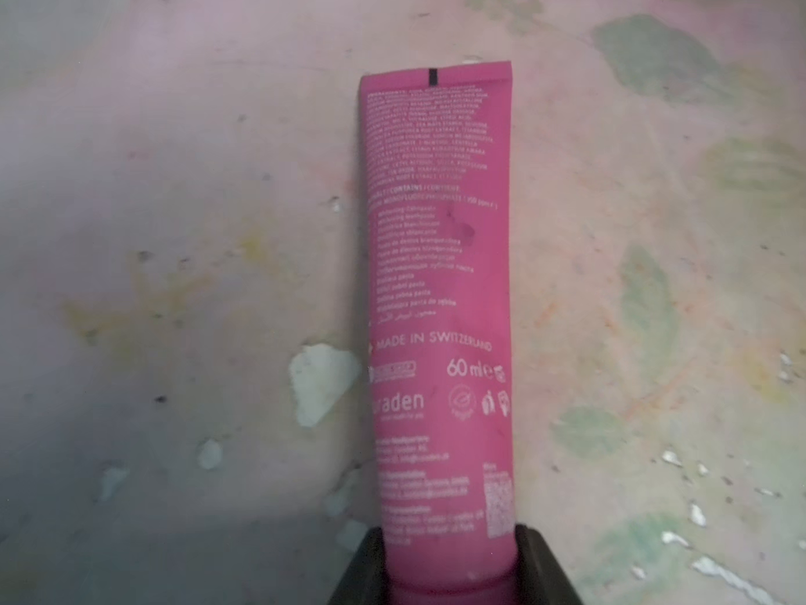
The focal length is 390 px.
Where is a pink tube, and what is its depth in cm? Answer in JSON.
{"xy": [435, 116], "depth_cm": 10.8}
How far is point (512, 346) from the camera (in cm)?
10.9
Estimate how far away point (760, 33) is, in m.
0.138
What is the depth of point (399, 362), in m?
0.087
